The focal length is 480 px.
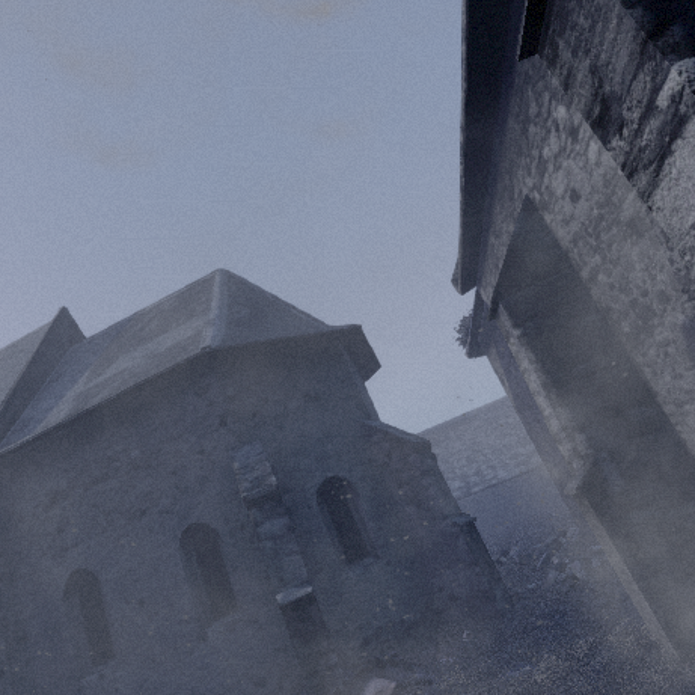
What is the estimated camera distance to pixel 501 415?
130 ft

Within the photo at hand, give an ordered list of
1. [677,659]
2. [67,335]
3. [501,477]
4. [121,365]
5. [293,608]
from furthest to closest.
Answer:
[501,477] > [67,335] > [121,365] > [293,608] > [677,659]

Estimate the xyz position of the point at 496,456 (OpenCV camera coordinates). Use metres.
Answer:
(10.78, 8.16, 35.54)

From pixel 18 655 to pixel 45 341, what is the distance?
9222mm

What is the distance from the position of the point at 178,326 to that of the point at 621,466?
34.3ft

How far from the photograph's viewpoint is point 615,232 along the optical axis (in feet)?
17.0

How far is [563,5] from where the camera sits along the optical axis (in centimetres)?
265

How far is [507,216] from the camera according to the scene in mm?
7835

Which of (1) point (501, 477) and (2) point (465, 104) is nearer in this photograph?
(2) point (465, 104)

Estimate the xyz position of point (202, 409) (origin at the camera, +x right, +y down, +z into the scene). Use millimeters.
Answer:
(-3137, 1374, 10067)

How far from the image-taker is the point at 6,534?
10.0 m

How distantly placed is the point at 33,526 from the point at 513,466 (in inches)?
1206

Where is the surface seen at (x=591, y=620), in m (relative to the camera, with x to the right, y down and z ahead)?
(3.51, 3.99, 6.89)

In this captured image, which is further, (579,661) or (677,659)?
(579,661)

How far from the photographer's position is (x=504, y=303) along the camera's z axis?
21.1 feet

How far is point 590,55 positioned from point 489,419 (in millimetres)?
39182

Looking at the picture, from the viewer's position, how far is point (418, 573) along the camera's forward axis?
32.4 ft

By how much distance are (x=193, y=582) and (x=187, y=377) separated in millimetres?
4298

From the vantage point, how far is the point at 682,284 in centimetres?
450

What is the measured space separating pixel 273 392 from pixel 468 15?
748 centimetres

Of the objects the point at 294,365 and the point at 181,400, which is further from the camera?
the point at 294,365

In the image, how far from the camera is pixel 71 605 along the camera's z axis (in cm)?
948

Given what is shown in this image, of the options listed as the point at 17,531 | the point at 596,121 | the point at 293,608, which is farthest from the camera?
the point at 17,531
